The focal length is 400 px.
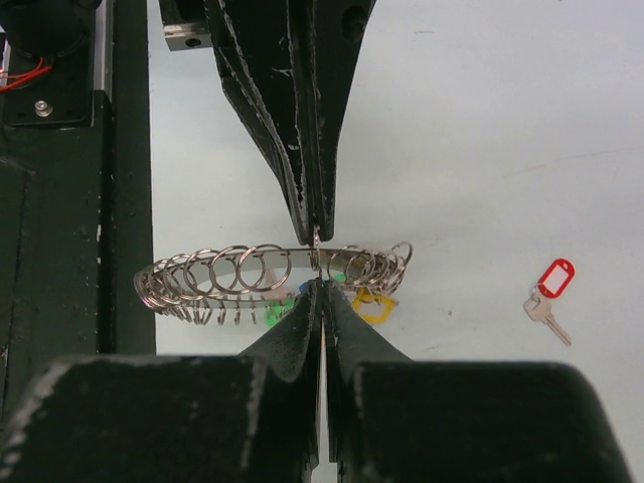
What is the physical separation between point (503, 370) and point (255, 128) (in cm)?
15.3

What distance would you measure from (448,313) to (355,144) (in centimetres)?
18.7

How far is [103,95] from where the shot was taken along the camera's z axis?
1.225 feet

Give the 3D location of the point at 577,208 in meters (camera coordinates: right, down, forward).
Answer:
(0.261, -0.037, 0.407)

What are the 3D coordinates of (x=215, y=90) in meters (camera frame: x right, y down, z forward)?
(-0.113, -0.157, 0.399)

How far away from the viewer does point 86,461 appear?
0.097 feet

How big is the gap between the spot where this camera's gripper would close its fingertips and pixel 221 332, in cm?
19.4

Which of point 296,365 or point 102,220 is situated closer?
point 296,365

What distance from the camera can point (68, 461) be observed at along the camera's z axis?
29mm

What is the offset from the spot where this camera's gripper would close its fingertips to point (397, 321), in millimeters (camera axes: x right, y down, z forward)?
(62, 50, 189)

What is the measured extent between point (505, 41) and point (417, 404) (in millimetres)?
563

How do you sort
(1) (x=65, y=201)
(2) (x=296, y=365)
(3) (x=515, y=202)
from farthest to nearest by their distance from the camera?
(3) (x=515, y=202), (1) (x=65, y=201), (2) (x=296, y=365)

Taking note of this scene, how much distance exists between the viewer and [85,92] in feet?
1.214

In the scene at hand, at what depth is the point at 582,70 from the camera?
18.98 inches

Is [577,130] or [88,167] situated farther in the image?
[577,130]

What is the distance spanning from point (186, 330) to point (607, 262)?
15.84 inches

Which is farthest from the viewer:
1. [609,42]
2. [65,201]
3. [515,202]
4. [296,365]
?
[609,42]

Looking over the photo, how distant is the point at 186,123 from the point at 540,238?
1.202 ft

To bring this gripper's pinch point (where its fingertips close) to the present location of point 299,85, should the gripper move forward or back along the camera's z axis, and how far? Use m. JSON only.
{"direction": "back", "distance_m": 0.026}

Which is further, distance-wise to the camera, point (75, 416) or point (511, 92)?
point (511, 92)

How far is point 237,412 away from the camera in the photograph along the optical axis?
32mm

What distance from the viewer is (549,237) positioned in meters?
0.390

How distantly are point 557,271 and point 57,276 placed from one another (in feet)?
1.451

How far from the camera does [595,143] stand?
44.3 cm

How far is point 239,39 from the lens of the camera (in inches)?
4.41

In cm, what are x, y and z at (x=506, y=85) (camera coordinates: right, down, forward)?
(21.0, -18.6, 45.6)

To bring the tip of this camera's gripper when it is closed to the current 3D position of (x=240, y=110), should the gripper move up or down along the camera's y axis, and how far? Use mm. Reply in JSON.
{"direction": "up", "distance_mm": 74}
